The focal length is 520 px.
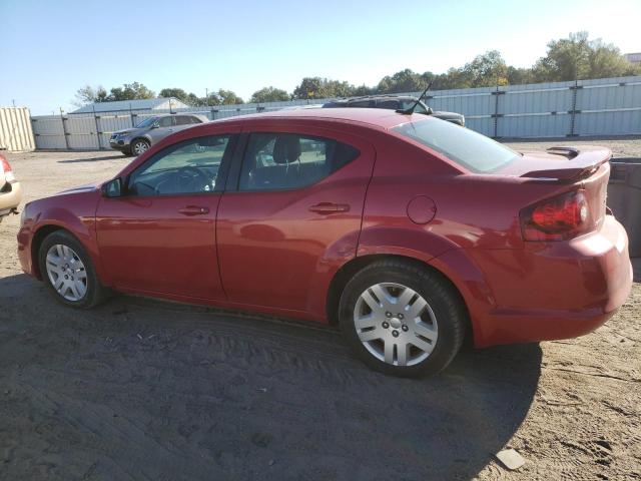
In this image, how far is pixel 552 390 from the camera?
3.12 meters

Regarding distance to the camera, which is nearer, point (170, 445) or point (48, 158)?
point (170, 445)

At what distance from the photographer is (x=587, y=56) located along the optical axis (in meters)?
50.6

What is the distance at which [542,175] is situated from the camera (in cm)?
287

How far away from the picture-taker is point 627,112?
2198cm

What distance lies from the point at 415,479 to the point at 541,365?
4.67 feet

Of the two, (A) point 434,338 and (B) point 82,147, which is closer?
(A) point 434,338

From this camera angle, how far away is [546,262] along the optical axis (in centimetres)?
278

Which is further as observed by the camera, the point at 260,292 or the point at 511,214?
the point at 260,292

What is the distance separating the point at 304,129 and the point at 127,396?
205 cm

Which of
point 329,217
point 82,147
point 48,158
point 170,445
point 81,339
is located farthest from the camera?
point 82,147

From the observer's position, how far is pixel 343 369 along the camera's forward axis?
11.3ft

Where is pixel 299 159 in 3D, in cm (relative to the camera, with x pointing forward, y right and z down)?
(353, -14, -54)

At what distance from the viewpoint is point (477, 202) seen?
2.89 m

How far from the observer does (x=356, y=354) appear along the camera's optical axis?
3.44 meters

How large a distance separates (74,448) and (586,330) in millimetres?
2804

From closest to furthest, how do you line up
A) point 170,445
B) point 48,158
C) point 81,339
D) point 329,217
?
point 170,445
point 329,217
point 81,339
point 48,158

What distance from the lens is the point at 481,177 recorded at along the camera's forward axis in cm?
296

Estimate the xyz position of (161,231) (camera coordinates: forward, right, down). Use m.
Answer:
(3.95, -1.20, -0.06)

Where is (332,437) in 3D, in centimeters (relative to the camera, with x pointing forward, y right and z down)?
(277, 6, 104)

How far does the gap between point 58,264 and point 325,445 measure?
3.17 meters

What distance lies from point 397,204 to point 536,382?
4.58ft

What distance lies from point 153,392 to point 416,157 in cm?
217
